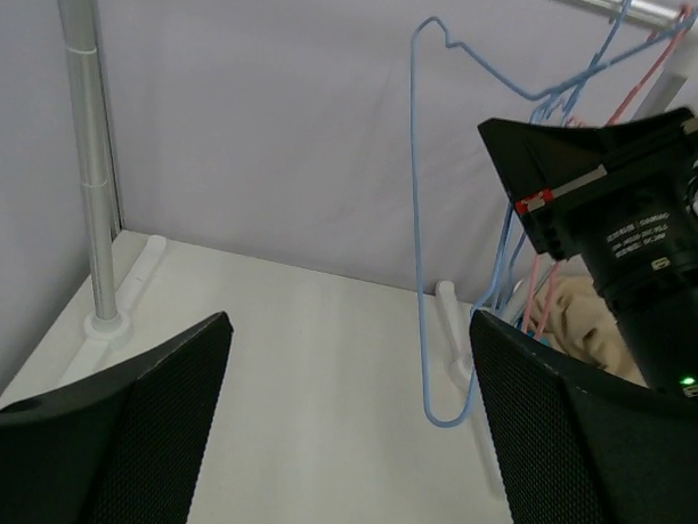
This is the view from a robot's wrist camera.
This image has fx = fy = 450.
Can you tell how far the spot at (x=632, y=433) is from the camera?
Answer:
6.4 centimetres
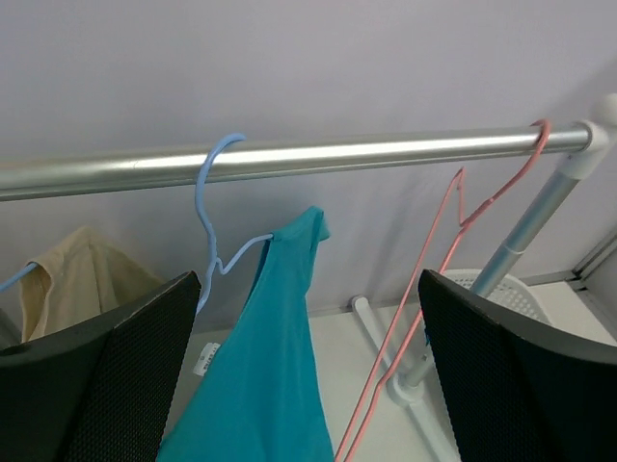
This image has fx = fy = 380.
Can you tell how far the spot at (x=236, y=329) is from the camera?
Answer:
29.2 centimetres
